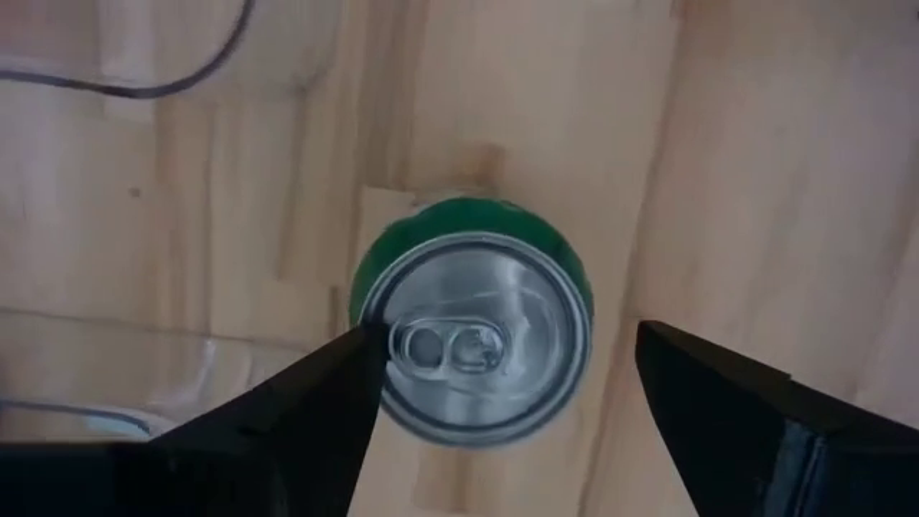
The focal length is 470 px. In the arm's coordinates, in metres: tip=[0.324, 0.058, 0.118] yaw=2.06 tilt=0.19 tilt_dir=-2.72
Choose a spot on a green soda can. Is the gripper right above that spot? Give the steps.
Green soda can: at (470, 279)
Spot straight below the gripper: (505, 342)
Gap right in the image ≈ -0.008 m
Gap up in the image ≈ 0.015 m
Image right, in the arm's axes = (cos(yaw), sin(yaw)) = (cos(2.06), sin(2.06)) = (-0.470, 0.883)
Image up, in the arm's axes = (-sin(yaw), cos(yaw)) = (-0.883, -0.470)
Move = gap right · image right + gap up · image up = -0.008 · (-0.470, 0.883) + 0.015 · (-0.883, -0.470) = (-0.009, -0.014) m
Goal = tip + move = (0.324, 0.058) + (-0.009, -0.014) = (0.315, 0.044) m
Distance to move = √((-0.009)² + (-0.014)²) = 0.017 m
Lined up (within 0.02 m)? 0.017 < 0.02, so yes
